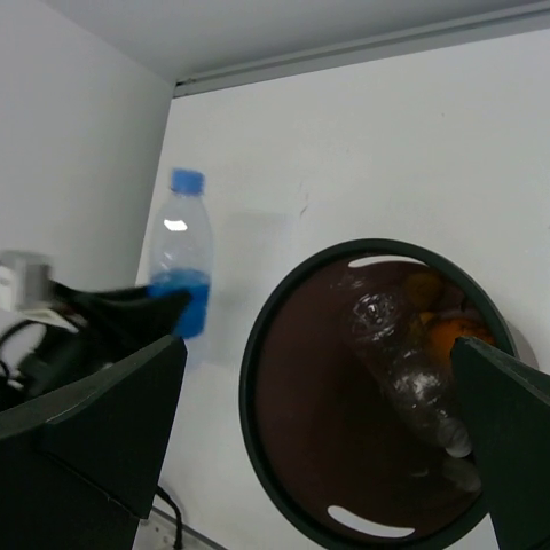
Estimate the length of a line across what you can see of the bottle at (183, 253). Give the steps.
Real size ≈ 6.6 cm
Opposite edges: (150, 252), (212, 255)
Apparent size = √((212 − 150)² + (255 − 252)²) = 62 px
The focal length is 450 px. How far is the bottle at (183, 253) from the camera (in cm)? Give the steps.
Depth = focal length × real size / apparent size = 450 × 6.6 / 62 = 47.9 cm
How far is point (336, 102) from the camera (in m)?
0.635
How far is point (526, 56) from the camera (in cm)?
50.2
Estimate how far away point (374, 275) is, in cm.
34.5
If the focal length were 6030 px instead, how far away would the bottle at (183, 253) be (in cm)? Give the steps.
Depth = focal length × real size / apparent size = 6030 × 6.6 / 62 = 641.9 cm
